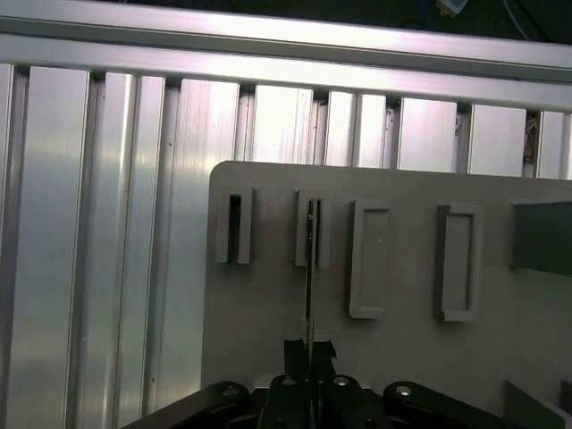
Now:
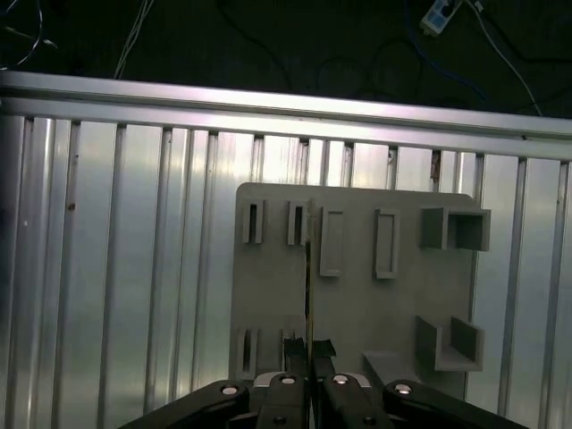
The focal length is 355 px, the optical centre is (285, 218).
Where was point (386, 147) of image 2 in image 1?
[453, 105]
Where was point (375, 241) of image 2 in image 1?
[441, 259]
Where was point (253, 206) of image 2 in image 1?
[235, 199]
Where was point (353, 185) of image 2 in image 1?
[400, 167]
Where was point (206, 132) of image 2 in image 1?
[161, 80]
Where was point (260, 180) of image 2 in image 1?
[249, 157]
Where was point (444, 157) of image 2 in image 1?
[545, 123]
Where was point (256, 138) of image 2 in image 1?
[244, 91]
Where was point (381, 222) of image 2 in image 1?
[450, 228]
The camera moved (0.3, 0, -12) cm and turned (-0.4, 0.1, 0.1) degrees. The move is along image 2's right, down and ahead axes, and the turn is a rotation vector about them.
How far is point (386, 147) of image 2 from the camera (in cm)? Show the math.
In image 1: (453, 105)
Lens distortion: small
Without the rotation = (453, 105) rotated by (0.4, -0.1, -0.1) degrees = (452, 102)
Shift in x = 452 - 386 = 66 px
Pixels from centre = 452 - 285 = 167 px
Depth = (focal length · move right - pixels from centre · move ahead) / shift = (355 · 0.3 - 167 · (-12)) / 66 = (106.5 - (-2004)) / 66 = 2110.5 / 66 = 32.0 cm
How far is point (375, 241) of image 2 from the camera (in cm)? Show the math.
In image 1: (441, 259)
Lens distortion: small
Without the rotation = (441, 259) rotated by (0.4, -0.1, -0.1) degrees = (440, 256)
Shift in x = 440 - 375 = 65 px
Pixels from centre = 440 - 285 = 155 px
Depth = (focal length · move right - pixels from centre · move ahead) / shift = (355 · 0.3 - 155 · (-12)) / 65 = (106.5 - (-1860)) / 65 = 1966.5 / 65 = 30.3 cm
